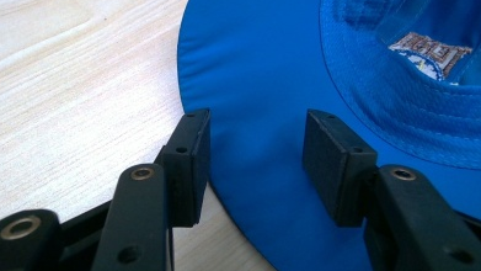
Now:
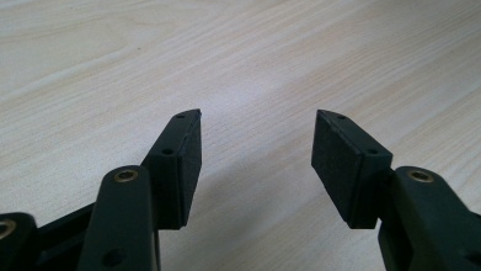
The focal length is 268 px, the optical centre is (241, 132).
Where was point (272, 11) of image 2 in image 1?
out of view
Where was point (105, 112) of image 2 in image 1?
[72, 88]
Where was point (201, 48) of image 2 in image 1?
[171, 13]
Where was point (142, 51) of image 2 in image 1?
[108, 21]
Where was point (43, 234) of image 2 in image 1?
on the gripper
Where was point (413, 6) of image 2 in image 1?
out of view
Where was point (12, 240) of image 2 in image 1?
on the gripper
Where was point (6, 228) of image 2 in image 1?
on the gripper
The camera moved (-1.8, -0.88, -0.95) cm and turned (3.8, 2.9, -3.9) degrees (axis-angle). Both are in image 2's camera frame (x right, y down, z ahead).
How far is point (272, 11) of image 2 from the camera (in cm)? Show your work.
In image 1: out of view, so can't triangulate
Estimated depth ≈ 17.5 cm
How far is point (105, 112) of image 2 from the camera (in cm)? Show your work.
In image 1: (72, 88)
Lens distortion: small
With the camera's turn undone = (72, 88) rotated by (-3.8, -2.9, 3.9) degrees = (57, 93)
Disparity in x = 57 - 105 = -48 px
Pixels from centre = 57 - 241 = -184 px
Depth = (focal length * move right - pixels from centre * move ahead) / disparity = (268 * (-1.8) - (-184) * (-0.95)) / (-48) = (-482.4 - 174.8) / (-48) = -657.2 / (-48) = 13.7 cm
